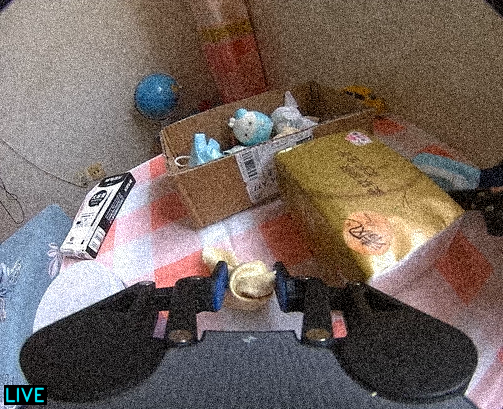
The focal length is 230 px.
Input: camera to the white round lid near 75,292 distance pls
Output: Approximately 0.121 m
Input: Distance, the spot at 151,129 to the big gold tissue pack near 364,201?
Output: Approximately 1.177 m
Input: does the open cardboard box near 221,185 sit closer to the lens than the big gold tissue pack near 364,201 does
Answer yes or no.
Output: No
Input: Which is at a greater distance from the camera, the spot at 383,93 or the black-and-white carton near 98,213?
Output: The spot at 383,93
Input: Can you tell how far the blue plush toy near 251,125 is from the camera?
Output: Approximately 0.272 m
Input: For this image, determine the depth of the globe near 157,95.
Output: Approximately 0.815 m
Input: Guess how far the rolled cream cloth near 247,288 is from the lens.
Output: Approximately 0.135 m
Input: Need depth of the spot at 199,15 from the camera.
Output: Approximately 0.584 m
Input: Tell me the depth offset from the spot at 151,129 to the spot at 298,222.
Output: Approximately -0.884 m
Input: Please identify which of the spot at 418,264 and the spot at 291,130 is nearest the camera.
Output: The spot at 418,264
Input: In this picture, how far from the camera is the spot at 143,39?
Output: Approximately 0.787 m
